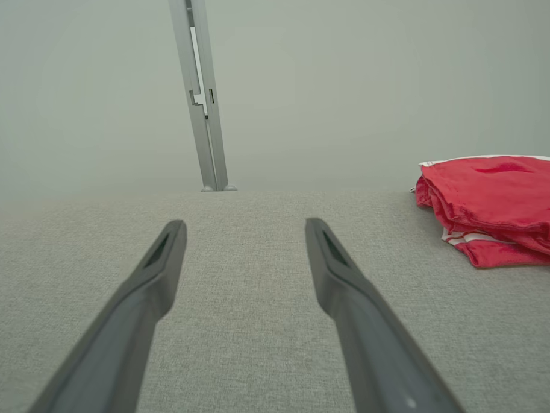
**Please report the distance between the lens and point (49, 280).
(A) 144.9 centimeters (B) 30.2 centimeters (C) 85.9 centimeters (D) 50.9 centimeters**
(B)

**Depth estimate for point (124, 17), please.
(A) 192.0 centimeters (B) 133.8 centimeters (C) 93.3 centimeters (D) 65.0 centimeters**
(D)

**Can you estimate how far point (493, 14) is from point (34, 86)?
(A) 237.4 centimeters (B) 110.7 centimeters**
(B)

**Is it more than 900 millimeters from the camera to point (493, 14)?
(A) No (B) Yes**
(A)

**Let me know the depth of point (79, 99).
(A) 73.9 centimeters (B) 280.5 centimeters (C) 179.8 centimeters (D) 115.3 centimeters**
(A)

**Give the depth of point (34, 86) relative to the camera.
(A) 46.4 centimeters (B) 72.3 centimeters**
(B)

